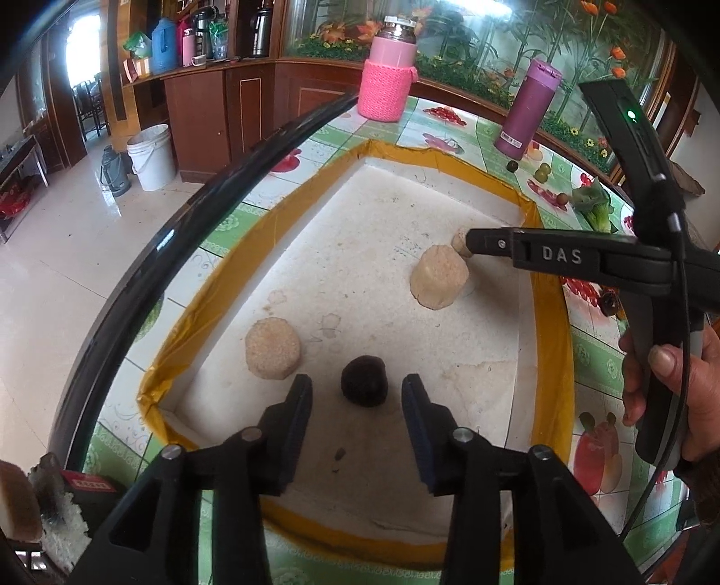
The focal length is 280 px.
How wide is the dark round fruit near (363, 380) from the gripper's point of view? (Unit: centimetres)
About 2.3cm, judging by the image.

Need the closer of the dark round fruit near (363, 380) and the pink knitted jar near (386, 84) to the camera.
The closer one is the dark round fruit.

